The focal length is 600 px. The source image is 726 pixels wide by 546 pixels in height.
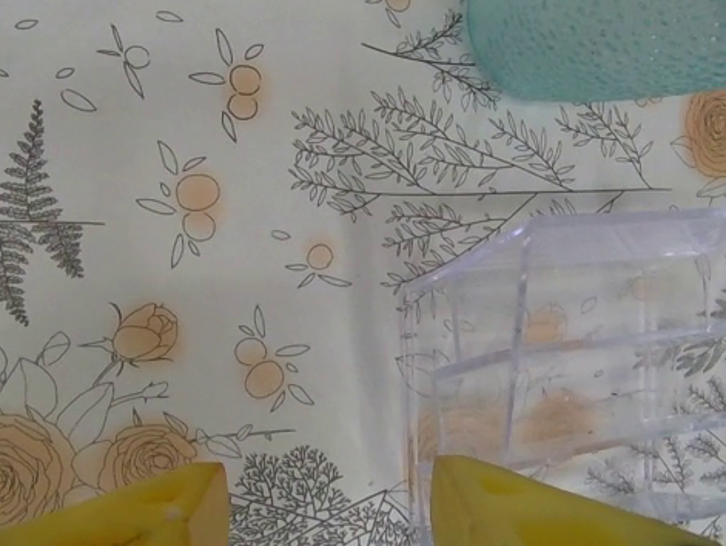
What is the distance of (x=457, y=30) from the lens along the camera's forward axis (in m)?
0.205

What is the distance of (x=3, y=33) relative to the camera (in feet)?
0.504

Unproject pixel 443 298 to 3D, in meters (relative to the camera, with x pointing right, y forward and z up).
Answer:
(0.027, 0.209, -0.009)

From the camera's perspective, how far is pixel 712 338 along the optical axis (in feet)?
0.853

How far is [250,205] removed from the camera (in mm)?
183

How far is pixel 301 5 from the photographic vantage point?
18.4cm

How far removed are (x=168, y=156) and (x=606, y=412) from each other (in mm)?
189

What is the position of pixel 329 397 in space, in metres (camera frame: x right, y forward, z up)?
(-0.011, 0.197, -0.041)

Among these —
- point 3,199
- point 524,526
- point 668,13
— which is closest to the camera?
point 524,526

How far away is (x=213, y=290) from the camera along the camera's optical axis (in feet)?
0.591

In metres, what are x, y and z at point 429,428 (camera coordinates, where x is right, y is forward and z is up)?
(0.023, 0.211, -0.054)

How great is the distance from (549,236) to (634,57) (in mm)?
86

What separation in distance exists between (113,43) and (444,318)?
13.5 centimetres

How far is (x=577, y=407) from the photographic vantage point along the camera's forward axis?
0.772ft

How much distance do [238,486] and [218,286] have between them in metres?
0.064

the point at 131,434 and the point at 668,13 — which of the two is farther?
the point at 131,434

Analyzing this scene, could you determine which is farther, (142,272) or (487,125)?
(487,125)

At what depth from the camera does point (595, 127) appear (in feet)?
0.755

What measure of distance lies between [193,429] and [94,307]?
0.047m

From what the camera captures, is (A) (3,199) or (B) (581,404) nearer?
(A) (3,199)

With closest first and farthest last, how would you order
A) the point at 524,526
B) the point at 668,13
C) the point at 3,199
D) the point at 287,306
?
1. the point at 524,526
2. the point at 668,13
3. the point at 3,199
4. the point at 287,306

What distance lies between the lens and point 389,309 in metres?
0.203

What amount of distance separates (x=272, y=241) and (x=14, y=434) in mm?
92
